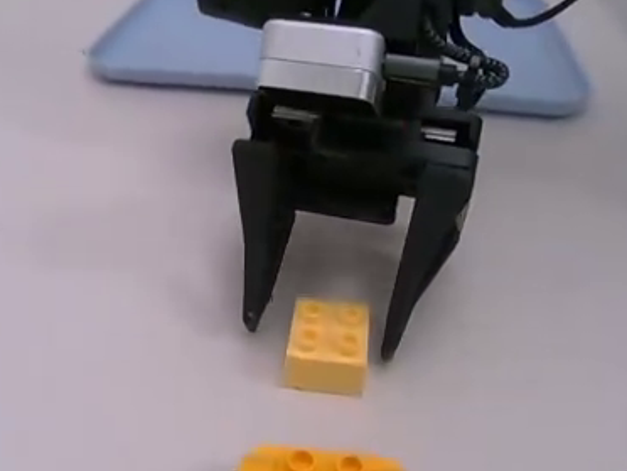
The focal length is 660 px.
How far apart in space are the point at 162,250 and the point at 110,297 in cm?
4.2

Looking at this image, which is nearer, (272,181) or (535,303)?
(272,181)

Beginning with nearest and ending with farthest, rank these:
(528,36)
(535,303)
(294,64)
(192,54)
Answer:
1. (294,64)
2. (535,303)
3. (192,54)
4. (528,36)

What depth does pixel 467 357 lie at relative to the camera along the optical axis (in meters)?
0.29

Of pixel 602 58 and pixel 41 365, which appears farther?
pixel 602 58

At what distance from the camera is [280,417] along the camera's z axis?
0.836ft

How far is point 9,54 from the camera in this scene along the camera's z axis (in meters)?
0.53

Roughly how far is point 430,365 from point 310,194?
9.3 centimetres

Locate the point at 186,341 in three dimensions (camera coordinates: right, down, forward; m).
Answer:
(-0.056, 0.047, 0.285)

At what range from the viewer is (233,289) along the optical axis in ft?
1.03

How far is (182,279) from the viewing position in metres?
0.32

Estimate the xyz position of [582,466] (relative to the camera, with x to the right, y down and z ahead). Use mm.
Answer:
(101, 87, 245)

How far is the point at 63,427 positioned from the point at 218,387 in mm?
62

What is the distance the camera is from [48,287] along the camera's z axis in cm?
30.9

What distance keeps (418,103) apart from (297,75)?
0.228 ft

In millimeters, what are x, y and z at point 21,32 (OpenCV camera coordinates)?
(-256, -177, 573)

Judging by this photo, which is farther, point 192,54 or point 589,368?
point 192,54

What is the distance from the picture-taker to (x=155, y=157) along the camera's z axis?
41.2 centimetres

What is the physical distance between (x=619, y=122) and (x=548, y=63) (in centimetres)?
9.3

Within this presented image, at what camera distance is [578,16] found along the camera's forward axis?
671mm

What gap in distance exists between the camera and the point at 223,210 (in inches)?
14.55

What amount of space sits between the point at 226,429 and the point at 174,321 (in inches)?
2.58

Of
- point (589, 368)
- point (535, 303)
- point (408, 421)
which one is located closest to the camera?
point (408, 421)
